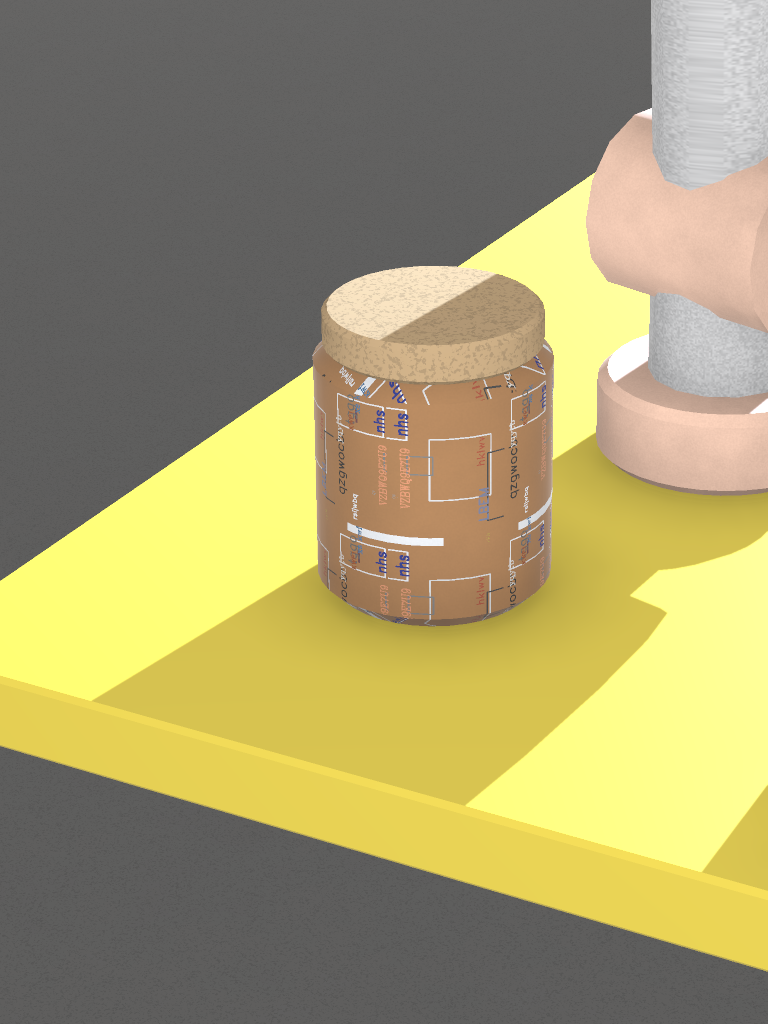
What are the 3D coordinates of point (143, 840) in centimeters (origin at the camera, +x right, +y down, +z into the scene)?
(-19.6, 26.7, 236.2)

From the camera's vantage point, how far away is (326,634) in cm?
104.6

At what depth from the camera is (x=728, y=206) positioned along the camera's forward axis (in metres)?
1.10

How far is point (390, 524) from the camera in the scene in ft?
3.38

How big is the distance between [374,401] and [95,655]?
13.6 cm

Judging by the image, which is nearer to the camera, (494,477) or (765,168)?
(494,477)

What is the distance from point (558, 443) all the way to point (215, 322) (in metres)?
2.19

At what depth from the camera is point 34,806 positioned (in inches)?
94.93

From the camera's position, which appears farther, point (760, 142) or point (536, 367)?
point (760, 142)

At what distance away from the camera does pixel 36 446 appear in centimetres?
305.8

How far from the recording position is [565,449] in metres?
1.19

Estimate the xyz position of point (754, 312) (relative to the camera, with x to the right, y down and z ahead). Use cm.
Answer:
(14.1, -7.6, 110.6)

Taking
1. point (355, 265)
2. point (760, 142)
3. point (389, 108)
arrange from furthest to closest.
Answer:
point (389, 108) > point (355, 265) > point (760, 142)

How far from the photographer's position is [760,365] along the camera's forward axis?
114.3cm

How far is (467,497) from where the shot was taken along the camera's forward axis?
1023mm

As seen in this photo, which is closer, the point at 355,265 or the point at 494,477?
the point at 494,477

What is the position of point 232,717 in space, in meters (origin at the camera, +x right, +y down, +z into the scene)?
(-0.052, 0.070, 0.993)

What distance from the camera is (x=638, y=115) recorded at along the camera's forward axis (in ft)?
3.76

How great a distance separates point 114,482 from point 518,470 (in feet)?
6.47

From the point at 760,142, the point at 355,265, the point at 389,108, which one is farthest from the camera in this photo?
the point at 389,108

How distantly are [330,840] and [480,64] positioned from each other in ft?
11.05

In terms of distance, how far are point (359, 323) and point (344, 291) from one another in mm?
31

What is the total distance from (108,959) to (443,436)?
4.185ft
